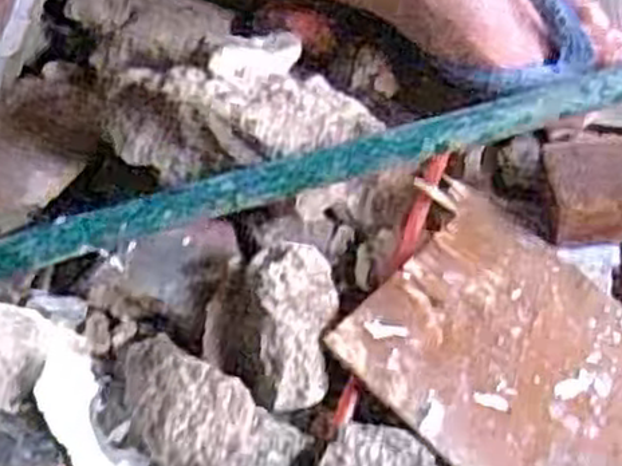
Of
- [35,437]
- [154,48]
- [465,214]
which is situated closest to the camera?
[35,437]

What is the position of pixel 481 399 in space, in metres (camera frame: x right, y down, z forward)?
(0.080, 0.078, 0.474)

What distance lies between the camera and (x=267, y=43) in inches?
21.81

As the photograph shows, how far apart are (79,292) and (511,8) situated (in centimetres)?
28.0

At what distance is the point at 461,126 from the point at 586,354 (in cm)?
12.6

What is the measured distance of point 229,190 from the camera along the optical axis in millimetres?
490

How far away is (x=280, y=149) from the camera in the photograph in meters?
0.500

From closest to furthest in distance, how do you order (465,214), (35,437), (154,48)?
(35,437) → (465,214) → (154,48)

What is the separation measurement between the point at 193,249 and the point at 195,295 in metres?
0.027

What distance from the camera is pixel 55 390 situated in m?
0.466

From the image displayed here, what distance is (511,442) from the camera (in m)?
0.464

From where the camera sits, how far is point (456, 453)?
1.518 feet

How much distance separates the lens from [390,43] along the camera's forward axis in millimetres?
576

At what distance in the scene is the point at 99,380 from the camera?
502 millimetres

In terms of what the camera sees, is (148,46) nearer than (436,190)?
No

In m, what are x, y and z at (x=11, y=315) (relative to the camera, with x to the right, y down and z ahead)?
(-0.147, 0.040, 0.490)

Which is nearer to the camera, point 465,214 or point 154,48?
point 465,214

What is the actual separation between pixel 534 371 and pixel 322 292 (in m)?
0.108

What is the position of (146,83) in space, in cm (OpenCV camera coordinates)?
(-8.7, -7.9, 52.2)

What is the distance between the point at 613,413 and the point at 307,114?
0.683 feet

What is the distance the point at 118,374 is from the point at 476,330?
18.1cm

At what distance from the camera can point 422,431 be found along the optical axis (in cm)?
46.8

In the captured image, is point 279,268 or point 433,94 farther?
point 433,94
